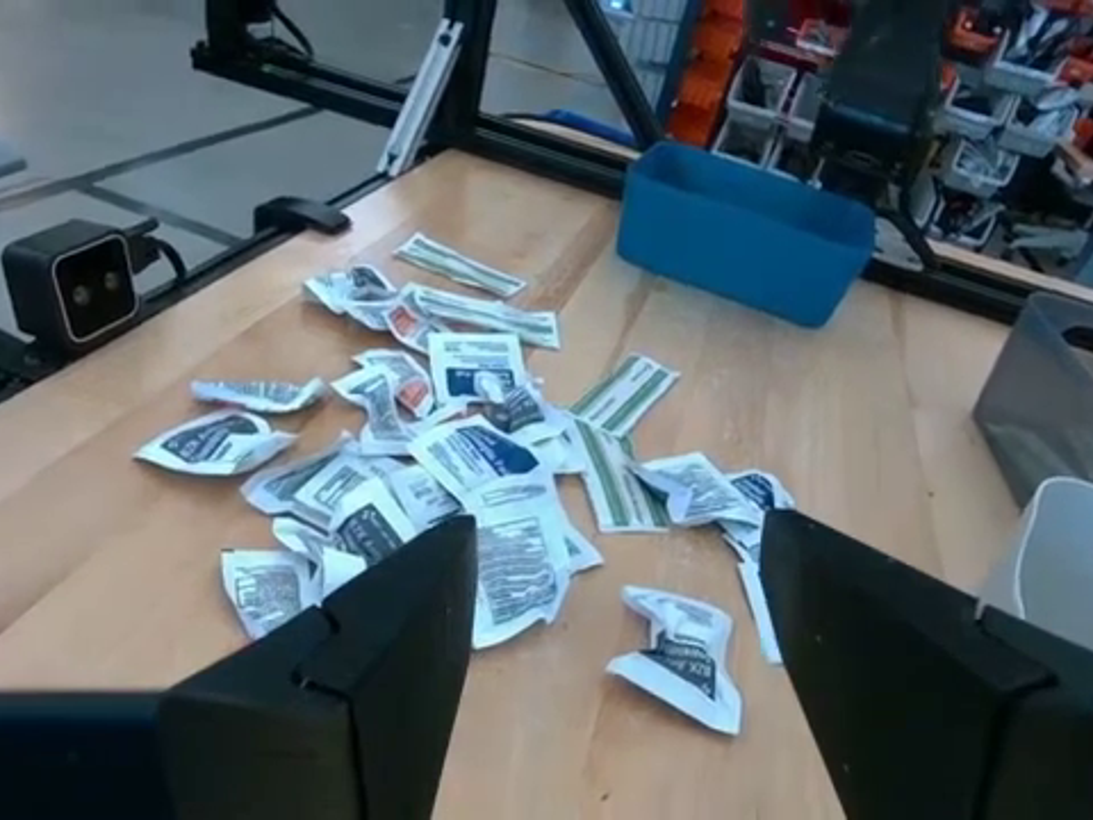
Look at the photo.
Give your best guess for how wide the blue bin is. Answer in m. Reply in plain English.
Something like 0.176 meters.

